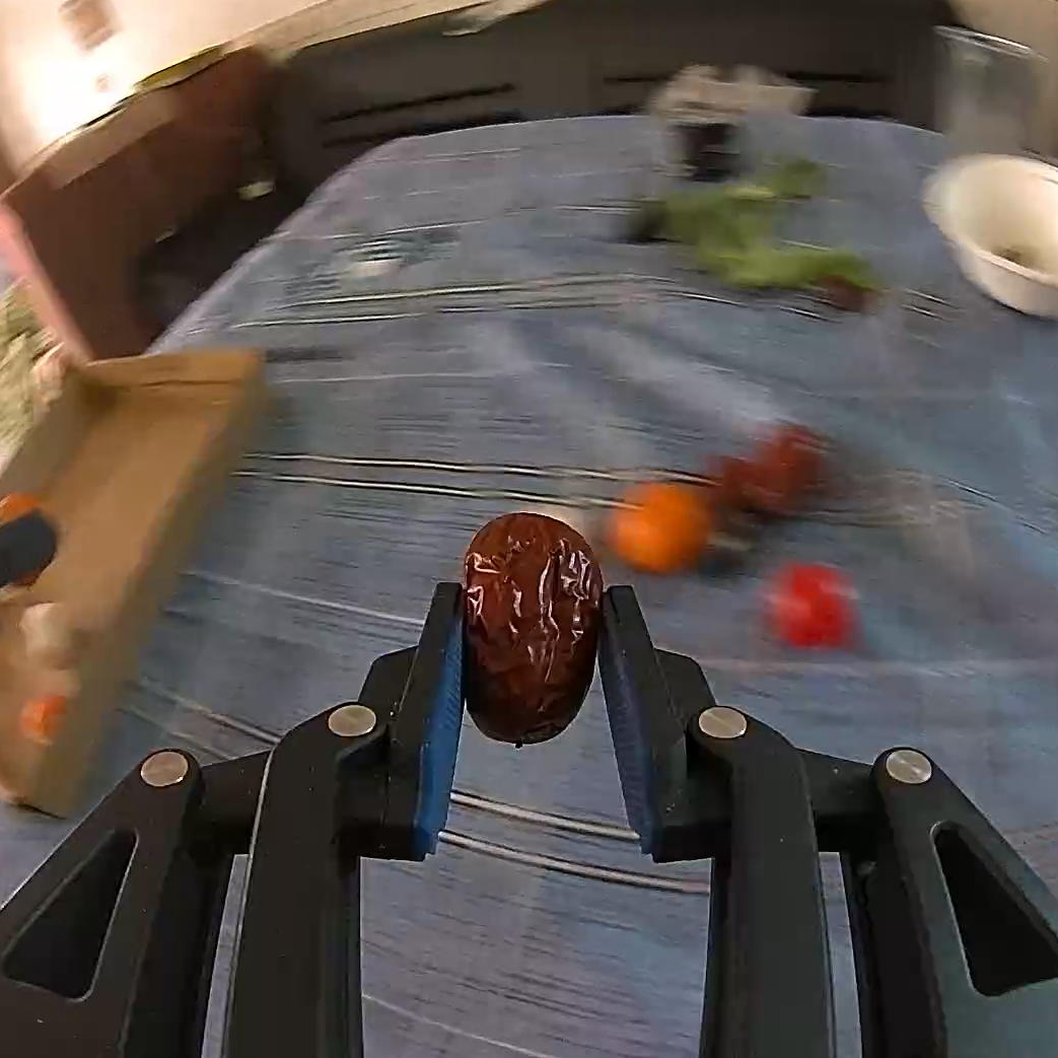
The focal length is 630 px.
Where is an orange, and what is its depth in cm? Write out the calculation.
Location: (663, 520)
Endpoints: (611, 527), (711, 527)
Size in the image = 711 - 611 = 100 px
Actual size: about 4.1 cm
Distance from the camera = focal length * actual size / size in the image = 630 * 4.1 / 100 = 25.8 cm
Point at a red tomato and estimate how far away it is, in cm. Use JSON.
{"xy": [809, 603], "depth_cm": 20.4}
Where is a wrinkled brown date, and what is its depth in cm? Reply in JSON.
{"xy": [534, 584], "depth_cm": 11.1}
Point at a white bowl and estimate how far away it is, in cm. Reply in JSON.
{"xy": [1035, 236], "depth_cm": 32.3}
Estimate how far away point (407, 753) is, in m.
0.073
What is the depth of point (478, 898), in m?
0.173
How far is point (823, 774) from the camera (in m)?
0.069
